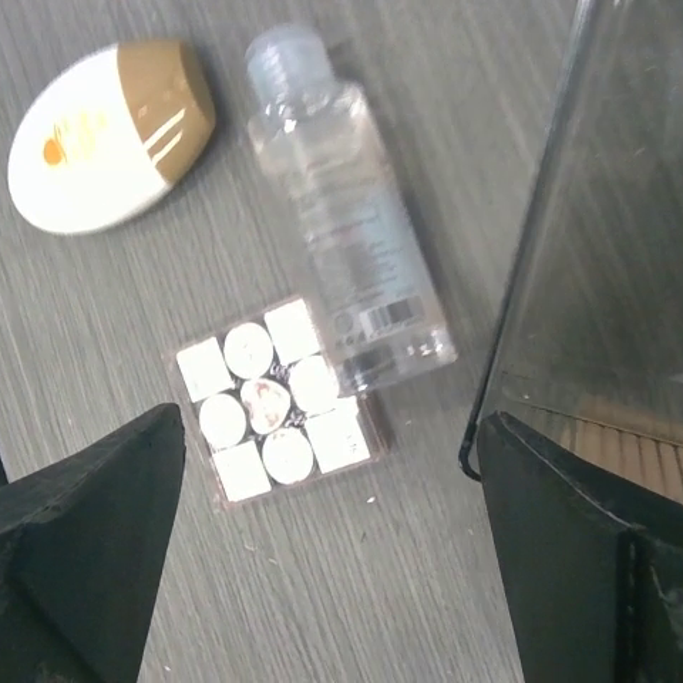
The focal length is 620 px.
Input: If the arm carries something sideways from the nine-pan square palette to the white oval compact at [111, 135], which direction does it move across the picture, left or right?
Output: Left.
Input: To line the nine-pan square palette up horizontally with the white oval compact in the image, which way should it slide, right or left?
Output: Left.
